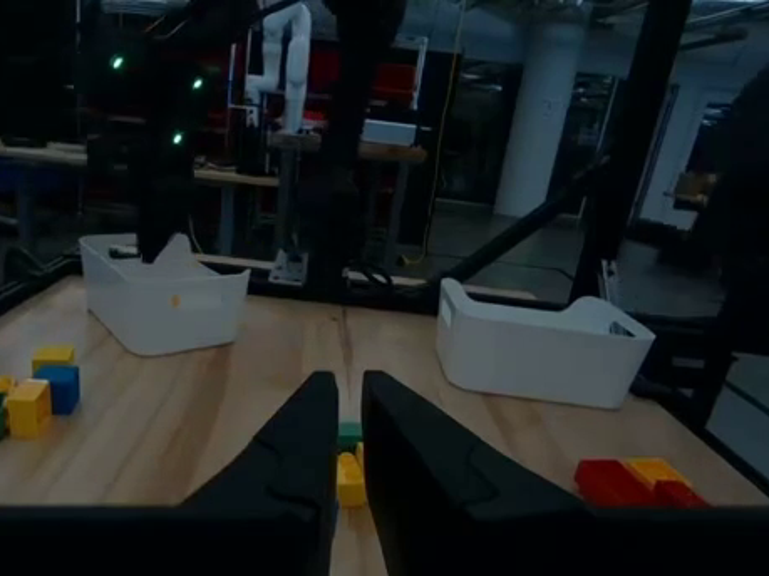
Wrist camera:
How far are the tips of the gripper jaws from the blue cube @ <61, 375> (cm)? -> 38.2 cm.
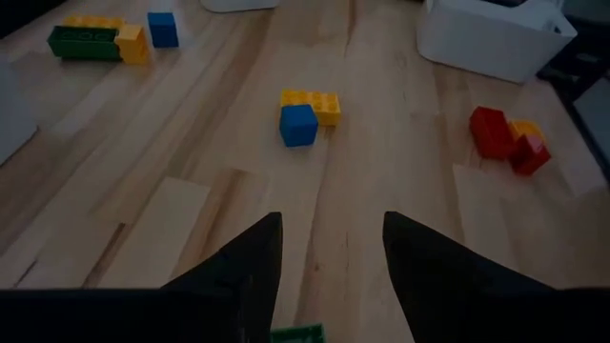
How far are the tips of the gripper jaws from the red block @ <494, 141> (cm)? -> 30.4 cm.
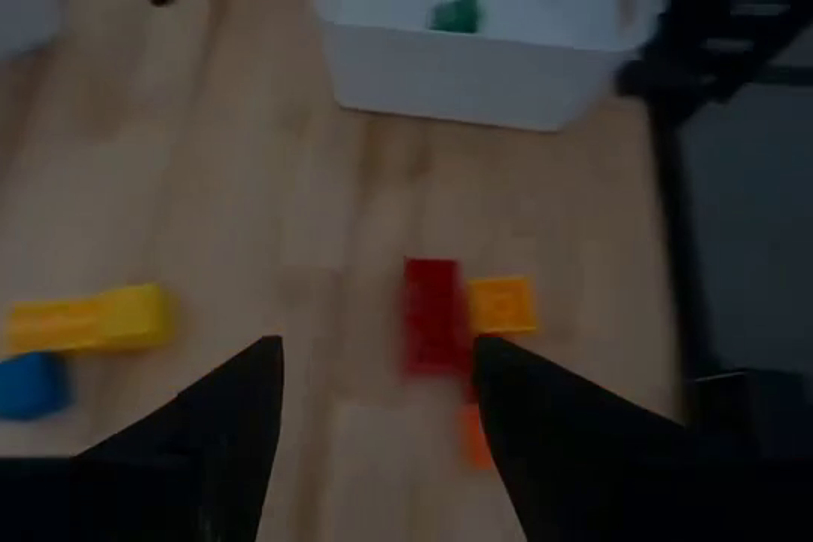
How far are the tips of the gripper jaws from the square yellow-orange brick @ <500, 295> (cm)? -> 18.4 cm.
